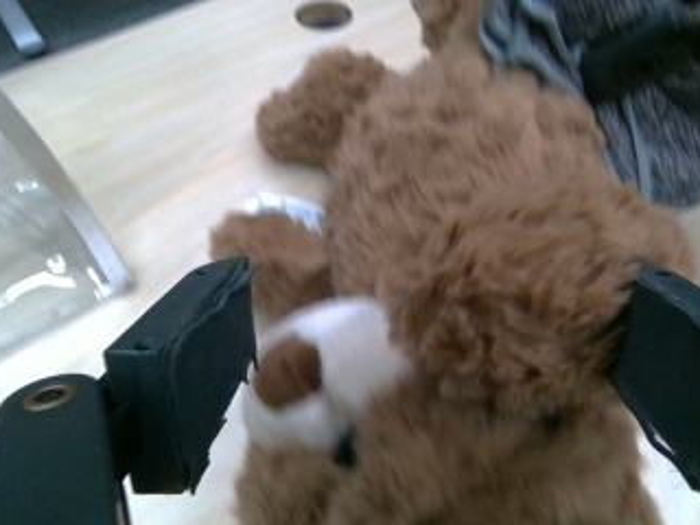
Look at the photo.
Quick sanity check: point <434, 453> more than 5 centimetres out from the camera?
Yes.
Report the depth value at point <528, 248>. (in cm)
9.0 centimetres.
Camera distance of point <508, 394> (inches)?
3.5 inches.
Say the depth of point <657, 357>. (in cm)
7.8 centimetres.
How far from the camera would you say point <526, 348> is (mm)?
87 millimetres.
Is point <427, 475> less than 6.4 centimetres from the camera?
No.
